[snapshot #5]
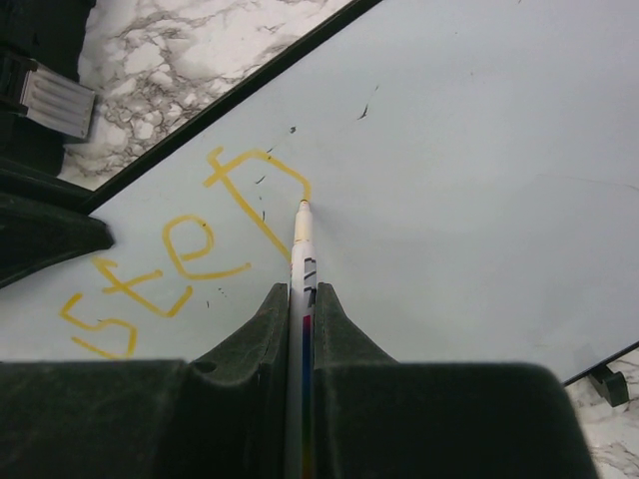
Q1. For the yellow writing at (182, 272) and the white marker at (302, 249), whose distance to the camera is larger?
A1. the yellow writing

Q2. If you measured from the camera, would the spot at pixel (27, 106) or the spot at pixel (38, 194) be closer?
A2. the spot at pixel (38, 194)

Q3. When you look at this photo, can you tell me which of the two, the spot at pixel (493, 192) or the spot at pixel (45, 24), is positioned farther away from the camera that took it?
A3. the spot at pixel (45, 24)

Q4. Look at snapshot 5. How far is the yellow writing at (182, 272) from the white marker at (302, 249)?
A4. 6.7 centimetres

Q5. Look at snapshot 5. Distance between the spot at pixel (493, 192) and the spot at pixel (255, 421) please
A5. 17.2 centimetres

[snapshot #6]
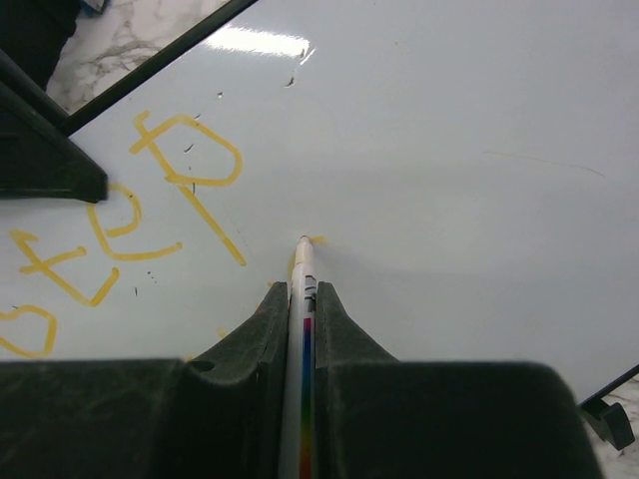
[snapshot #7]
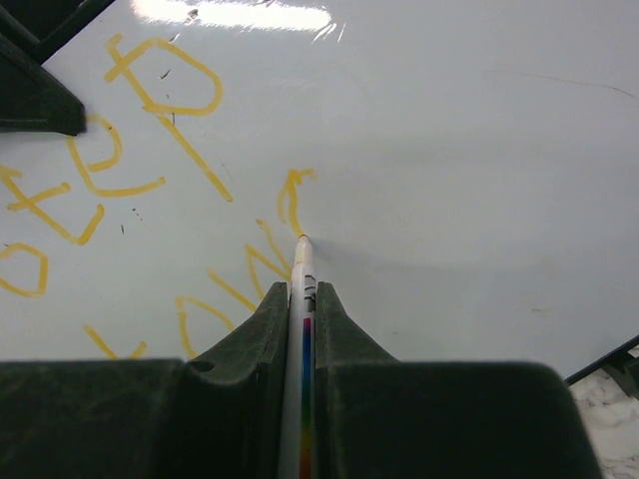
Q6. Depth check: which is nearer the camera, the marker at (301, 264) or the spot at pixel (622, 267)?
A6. the marker at (301, 264)

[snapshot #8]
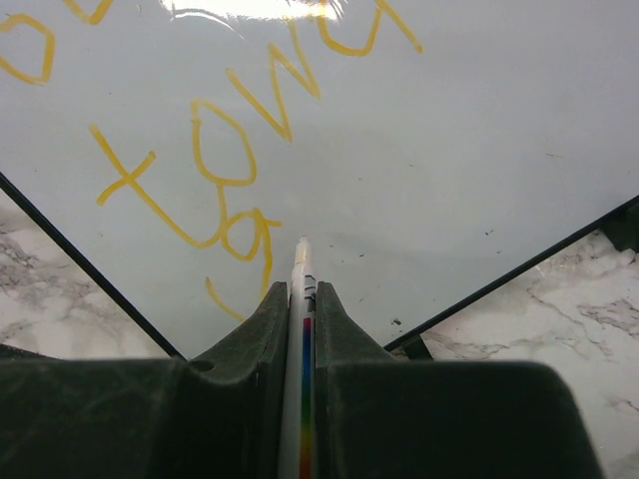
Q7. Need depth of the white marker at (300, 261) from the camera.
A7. 16.6 centimetres

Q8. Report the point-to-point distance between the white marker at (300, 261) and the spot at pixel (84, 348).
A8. 25.8 centimetres

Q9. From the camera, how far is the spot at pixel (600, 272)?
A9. 25.0 centimetres

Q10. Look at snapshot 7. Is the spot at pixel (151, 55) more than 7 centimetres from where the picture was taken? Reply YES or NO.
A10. YES

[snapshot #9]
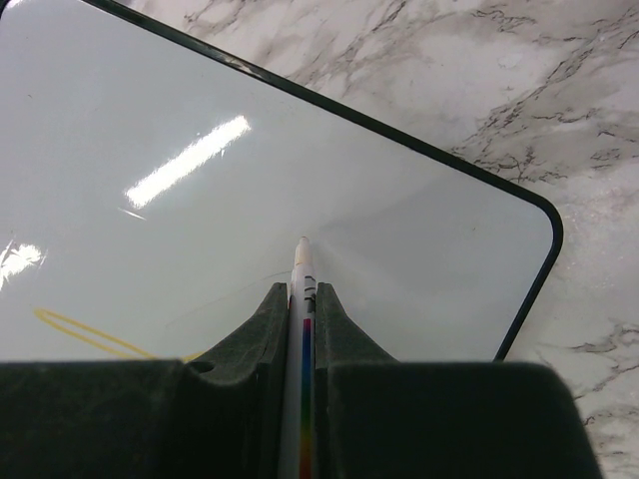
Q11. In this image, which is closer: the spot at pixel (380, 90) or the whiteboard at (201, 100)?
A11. the whiteboard at (201, 100)

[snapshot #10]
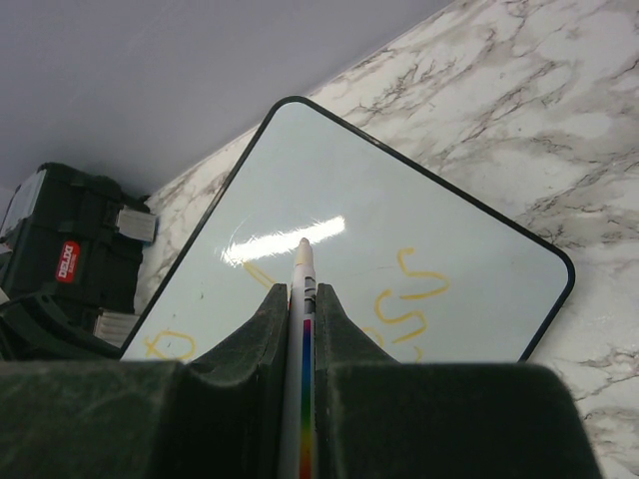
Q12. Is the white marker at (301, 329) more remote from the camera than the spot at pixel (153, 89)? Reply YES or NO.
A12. NO

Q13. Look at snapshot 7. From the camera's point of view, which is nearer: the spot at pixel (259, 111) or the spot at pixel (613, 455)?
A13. the spot at pixel (259, 111)

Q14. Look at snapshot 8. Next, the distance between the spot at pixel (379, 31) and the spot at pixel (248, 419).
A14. 17.9 centimetres

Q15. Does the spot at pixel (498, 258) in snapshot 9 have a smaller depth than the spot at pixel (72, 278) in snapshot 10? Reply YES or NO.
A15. YES

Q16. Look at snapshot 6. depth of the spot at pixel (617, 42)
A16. 21.0 centimetres

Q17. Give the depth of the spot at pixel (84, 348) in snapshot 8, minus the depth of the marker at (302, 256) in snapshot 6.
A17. 14.6 centimetres

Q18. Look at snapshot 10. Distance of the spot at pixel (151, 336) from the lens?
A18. 35.2 centimetres

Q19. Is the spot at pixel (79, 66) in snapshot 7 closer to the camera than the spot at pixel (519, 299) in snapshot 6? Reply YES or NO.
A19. YES

